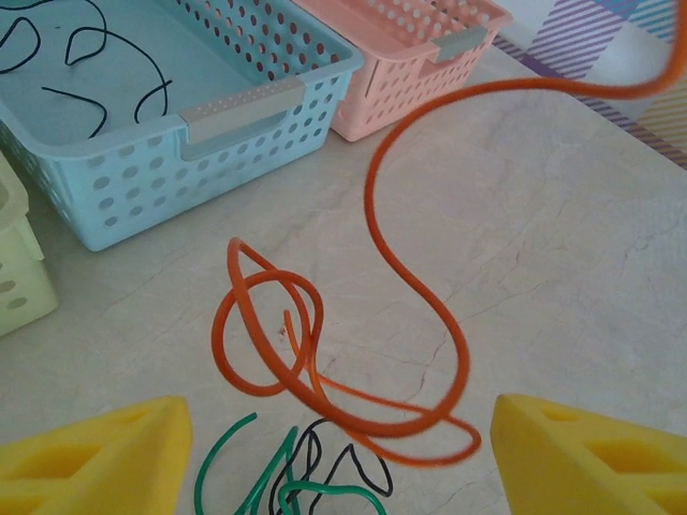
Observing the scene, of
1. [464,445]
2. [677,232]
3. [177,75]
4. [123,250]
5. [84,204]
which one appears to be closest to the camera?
[84,204]

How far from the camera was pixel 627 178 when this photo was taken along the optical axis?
1.424 feet

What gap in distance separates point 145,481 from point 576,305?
1.040 feet

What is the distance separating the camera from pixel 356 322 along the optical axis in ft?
0.85

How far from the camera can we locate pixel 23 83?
30.3 cm

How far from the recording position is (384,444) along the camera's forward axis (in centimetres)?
22.0

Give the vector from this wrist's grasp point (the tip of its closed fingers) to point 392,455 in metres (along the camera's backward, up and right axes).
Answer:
(-0.124, -0.067, 0.028)

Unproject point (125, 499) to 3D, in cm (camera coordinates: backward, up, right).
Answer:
(-6.7, -3.9, -3.4)

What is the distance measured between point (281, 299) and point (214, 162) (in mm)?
93

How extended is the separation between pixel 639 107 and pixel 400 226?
444 millimetres

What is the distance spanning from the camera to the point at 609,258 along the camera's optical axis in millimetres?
351

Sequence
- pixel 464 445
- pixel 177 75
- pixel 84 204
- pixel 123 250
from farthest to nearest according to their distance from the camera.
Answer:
pixel 177 75 > pixel 123 250 > pixel 464 445 > pixel 84 204

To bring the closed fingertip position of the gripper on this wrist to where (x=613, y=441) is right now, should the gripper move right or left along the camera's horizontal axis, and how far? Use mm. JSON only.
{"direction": "right", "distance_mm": 46}

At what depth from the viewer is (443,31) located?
44.8 centimetres

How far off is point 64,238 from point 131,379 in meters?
0.10

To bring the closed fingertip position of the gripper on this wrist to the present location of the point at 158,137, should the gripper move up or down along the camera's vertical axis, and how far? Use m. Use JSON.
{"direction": "up", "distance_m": 0.095}

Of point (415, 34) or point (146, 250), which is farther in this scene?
point (415, 34)

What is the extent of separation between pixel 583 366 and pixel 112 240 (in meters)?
0.31

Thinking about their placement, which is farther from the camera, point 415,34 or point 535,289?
point 415,34

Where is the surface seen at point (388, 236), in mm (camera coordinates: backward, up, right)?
(-306, 16, 37)

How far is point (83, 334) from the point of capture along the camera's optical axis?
21.6 cm

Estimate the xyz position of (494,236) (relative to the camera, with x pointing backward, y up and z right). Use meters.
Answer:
(-0.333, 0.018, 0.124)

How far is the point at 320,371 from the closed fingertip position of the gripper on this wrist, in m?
0.14

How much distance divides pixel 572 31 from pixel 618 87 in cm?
9.6

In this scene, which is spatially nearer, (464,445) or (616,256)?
(464,445)

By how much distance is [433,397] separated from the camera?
0.24 m

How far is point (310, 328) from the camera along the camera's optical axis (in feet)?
0.81
